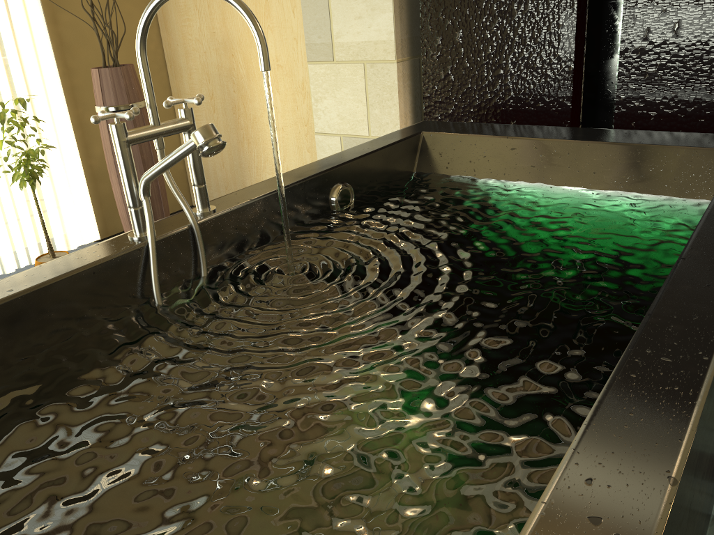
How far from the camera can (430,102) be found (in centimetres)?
243

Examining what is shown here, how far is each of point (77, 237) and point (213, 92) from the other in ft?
3.67

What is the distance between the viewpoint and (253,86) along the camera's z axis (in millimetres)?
3377

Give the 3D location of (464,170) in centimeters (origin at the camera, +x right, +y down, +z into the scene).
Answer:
(33, -27, 188)

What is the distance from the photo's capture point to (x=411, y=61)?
2520 mm

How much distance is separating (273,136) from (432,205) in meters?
0.58

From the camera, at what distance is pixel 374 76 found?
8.27ft

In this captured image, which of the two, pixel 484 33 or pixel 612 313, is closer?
pixel 612 313

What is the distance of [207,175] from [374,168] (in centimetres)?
232

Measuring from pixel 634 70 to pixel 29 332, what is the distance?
1852mm

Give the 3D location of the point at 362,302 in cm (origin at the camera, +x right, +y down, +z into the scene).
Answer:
(1, 8, 113)

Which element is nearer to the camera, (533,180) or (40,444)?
(40,444)

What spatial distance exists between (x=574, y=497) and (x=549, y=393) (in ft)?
1.09

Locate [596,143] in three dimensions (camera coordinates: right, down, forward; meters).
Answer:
(0.65, -0.31, 1.68)

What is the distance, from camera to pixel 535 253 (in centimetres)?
130

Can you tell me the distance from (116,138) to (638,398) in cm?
98

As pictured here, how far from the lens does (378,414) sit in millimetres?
830

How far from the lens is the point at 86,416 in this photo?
0.88m

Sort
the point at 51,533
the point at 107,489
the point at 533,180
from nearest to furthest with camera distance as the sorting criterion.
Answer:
the point at 51,533 → the point at 107,489 → the point at 533,180

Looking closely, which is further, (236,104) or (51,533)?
(236,104)

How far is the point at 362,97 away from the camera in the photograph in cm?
259

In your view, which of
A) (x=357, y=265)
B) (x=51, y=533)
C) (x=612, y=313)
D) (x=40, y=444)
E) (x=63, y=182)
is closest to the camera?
(x=51, y=533)

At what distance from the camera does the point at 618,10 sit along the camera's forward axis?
219 centimetres
